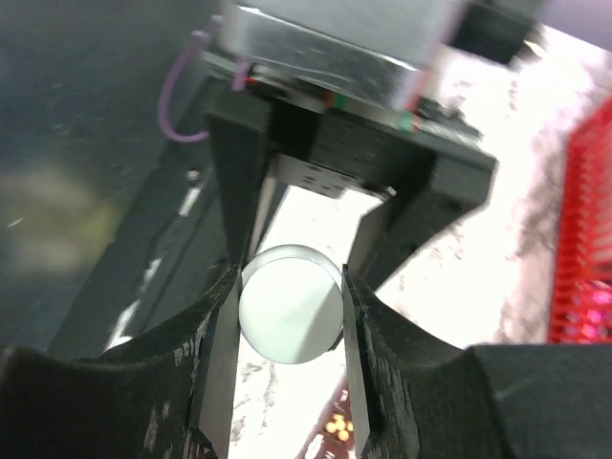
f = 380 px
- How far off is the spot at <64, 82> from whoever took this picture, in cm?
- ~47.2cm
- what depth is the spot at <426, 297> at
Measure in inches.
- ~17.3in
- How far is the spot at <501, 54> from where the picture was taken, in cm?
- ~7.0cm
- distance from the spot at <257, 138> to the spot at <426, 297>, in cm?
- ~37.2cm
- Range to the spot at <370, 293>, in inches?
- ~4.5in
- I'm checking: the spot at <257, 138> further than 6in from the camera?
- nope
